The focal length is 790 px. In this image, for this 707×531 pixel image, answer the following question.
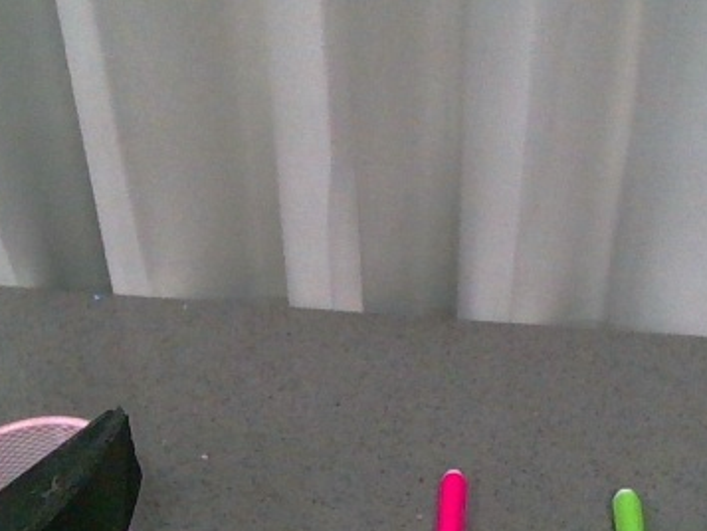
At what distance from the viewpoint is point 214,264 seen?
689mm

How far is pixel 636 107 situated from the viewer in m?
0.56

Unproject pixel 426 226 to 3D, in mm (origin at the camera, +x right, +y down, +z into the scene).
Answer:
(60, -32, 646)

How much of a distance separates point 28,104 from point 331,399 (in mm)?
349

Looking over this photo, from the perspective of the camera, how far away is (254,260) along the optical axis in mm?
700

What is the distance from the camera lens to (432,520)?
1.496ft

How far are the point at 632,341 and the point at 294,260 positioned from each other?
275 millimetres

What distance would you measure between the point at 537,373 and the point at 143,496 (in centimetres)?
28.3

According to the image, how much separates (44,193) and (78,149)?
5.6cm

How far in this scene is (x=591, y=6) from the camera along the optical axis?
522 mm

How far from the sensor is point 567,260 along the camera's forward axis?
624 millimetres

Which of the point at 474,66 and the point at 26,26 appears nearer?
the point at 474,66

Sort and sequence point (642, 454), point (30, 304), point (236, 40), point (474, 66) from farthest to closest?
point (30, 304)
point (236, 40)
point (474, 66)
point (642, 454)

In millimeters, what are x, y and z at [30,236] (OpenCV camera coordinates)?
(-281, -25, 697)

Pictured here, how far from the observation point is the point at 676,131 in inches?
21.51

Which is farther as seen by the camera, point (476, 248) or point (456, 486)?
point (476, 248)

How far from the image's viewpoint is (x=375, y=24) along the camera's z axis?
1.817 ft

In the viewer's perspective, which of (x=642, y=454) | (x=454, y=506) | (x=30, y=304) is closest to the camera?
(x=454, y=506)

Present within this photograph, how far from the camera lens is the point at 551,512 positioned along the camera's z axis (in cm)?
45.7

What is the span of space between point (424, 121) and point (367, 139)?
0.05 meters

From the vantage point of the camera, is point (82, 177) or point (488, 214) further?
point (82, 177)

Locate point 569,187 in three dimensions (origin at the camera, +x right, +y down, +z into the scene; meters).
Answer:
(0.163, -0.059, 0.590)
